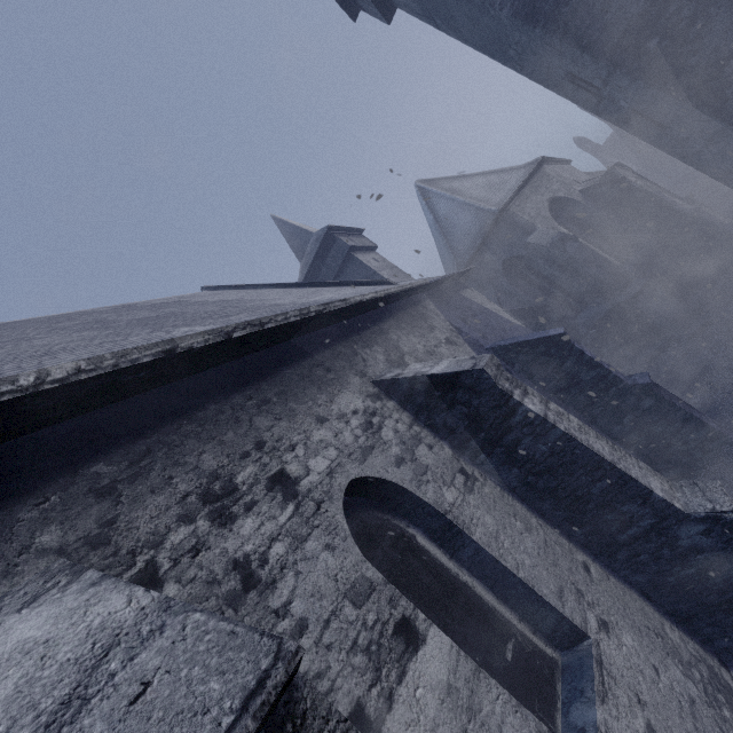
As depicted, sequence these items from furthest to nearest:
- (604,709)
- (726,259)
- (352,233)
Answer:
1. (352,233)
2. (726,259)
3. (604,709)

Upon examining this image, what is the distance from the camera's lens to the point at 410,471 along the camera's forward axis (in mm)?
4090

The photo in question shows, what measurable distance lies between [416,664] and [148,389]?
3.03 m

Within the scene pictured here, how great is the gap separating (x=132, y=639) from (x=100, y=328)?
6086mm

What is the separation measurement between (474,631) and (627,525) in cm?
222

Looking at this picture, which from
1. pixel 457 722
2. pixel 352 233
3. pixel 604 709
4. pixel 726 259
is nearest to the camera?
pixel 457 722

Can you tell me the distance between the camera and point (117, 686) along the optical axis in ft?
4.03

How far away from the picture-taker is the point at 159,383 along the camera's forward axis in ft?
10.8

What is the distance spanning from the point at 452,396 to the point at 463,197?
531 inches

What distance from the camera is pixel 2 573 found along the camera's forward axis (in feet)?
6.40

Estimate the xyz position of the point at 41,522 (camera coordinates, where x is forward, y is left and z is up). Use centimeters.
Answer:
(219, 194, -93)

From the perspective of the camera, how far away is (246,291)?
1115 cm

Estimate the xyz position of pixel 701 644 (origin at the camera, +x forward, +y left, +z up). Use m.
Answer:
(4.19, -3.83, -3.17)

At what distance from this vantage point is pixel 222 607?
2.29 meters

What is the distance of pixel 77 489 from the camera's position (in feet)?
7.91

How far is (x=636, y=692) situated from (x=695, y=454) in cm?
595

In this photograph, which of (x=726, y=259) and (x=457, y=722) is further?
(x=726, y=259)

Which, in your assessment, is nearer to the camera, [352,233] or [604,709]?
[604,709]

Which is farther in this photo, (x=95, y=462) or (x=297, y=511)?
(x=297, y=511)

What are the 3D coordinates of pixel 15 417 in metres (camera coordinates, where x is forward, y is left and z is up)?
(2.27, 2.18, -0.32)

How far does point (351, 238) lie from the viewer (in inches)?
832

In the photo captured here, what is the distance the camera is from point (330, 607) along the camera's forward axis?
260 centimetres

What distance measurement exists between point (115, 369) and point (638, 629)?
220 inches
